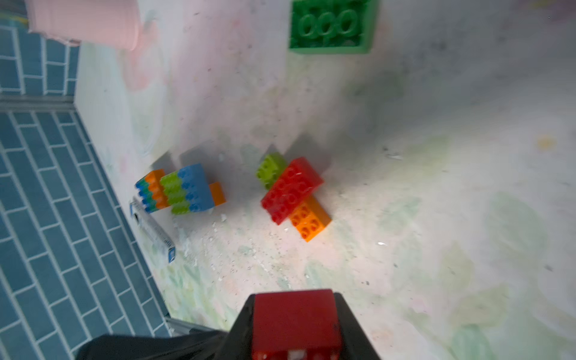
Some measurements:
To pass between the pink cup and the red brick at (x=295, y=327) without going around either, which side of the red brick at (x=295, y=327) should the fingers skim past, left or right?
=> left
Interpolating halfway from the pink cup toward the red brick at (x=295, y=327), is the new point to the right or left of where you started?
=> right
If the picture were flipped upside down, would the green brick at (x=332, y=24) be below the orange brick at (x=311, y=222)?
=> yes
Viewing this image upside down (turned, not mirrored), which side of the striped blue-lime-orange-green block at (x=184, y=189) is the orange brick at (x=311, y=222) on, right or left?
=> left
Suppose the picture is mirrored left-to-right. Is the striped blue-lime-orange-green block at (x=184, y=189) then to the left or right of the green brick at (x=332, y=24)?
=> right
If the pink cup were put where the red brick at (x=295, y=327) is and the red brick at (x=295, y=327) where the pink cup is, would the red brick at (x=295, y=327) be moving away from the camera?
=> yes
